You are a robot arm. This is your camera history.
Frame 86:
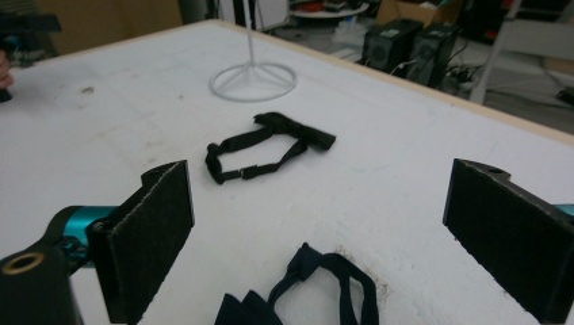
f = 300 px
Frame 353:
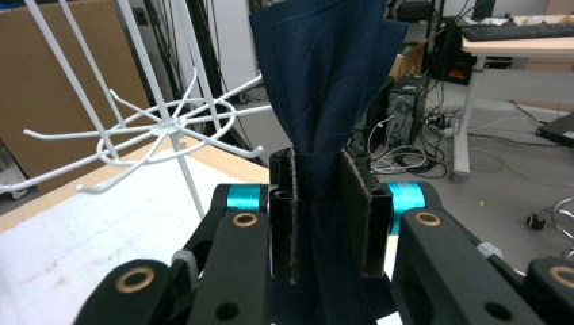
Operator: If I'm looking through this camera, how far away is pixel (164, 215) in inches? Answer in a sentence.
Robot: In camera coordinates, pixel (164, 215) has a depth of 17.3 inches.
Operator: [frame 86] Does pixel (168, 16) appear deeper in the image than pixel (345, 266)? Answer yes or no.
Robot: yes
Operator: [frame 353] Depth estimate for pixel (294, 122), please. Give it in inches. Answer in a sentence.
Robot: As far as I can tell, pixel (294, 122) is 4.1 inches from the camera.
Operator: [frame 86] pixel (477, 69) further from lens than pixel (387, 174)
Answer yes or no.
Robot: yes
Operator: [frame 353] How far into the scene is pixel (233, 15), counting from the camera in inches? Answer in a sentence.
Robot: Looking through the camera, pixel (233, 15) is about 93.1 inches away.
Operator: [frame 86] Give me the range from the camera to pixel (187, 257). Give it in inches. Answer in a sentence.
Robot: The estimated depth of pixel (187, 257) from the camera is 9.0 inches.
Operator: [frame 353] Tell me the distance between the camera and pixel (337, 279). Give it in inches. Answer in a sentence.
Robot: The z-distance from the camera to pixel (337, 279) is 3.8 inches.
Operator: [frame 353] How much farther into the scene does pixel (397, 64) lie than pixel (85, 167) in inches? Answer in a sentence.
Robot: Taking pixel (85, 167) as the reference, pixel (397, 64) is farther away by 17.3 inches.
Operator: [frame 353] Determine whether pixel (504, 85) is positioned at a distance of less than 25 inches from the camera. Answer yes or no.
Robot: no
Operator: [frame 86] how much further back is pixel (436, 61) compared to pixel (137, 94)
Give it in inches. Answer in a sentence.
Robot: The front-to-back separation from pixel (137, 94) back to pixel (436, 61) is 46.1 inches.
